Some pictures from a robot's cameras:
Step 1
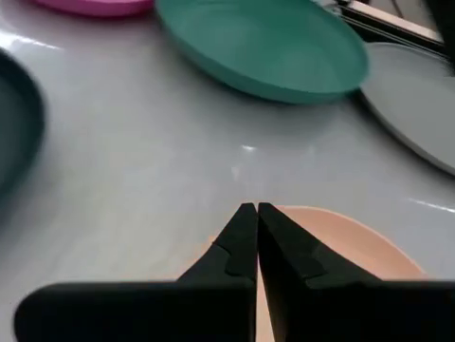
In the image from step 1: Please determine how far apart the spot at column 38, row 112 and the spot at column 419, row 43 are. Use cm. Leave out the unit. 58.3
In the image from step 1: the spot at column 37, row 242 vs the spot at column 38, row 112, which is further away spot at column 38, row 112
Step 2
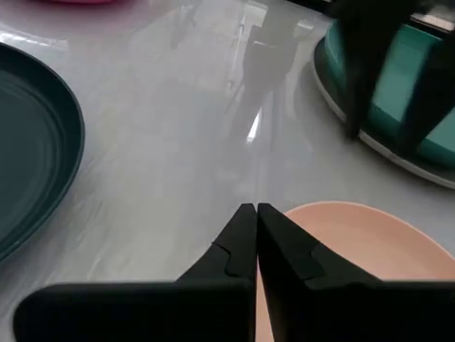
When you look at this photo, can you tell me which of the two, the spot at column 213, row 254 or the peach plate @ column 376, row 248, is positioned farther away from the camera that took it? peach plate @ column 376, row 248
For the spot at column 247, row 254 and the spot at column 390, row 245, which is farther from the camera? spot at column 390, row 245
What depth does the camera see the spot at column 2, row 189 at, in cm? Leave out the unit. 18.2
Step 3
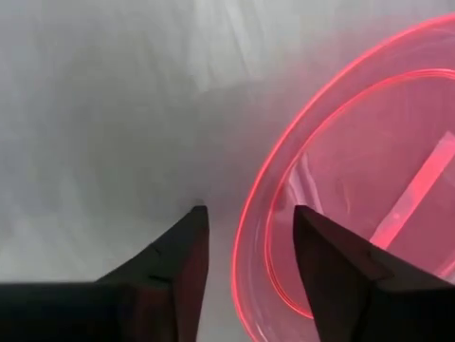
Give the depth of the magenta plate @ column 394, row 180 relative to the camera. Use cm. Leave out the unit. 12.2
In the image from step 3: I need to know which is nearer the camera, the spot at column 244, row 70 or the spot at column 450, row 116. spot at column 244, row 70
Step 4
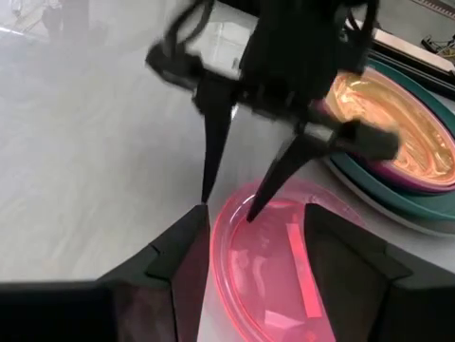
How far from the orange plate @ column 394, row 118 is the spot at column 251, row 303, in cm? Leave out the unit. 29.2
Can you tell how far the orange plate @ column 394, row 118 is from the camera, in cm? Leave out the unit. 37.6
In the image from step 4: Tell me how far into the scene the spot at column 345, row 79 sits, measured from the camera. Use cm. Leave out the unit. 35.9
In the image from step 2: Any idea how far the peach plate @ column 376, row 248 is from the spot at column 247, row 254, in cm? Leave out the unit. 19.5
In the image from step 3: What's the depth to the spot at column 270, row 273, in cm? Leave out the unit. 12.2
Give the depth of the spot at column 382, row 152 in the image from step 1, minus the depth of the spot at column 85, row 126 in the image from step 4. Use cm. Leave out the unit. 6.4
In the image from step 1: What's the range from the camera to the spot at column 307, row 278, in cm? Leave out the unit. 6.0
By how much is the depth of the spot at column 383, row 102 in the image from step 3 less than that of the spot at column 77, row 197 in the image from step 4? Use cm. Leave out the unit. 10.9
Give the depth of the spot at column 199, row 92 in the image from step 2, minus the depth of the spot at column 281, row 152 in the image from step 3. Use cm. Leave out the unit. 18.4
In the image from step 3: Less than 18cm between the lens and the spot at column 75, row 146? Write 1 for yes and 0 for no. 1
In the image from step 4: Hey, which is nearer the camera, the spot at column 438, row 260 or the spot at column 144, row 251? spot at column 144, row 251
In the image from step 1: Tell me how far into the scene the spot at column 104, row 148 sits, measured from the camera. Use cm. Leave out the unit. 22.9
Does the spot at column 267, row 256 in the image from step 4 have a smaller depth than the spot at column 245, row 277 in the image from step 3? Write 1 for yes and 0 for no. 0
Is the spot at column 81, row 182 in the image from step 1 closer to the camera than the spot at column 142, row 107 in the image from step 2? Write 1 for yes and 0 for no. 1
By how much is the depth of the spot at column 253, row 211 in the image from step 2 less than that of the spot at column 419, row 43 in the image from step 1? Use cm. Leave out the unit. 42.8
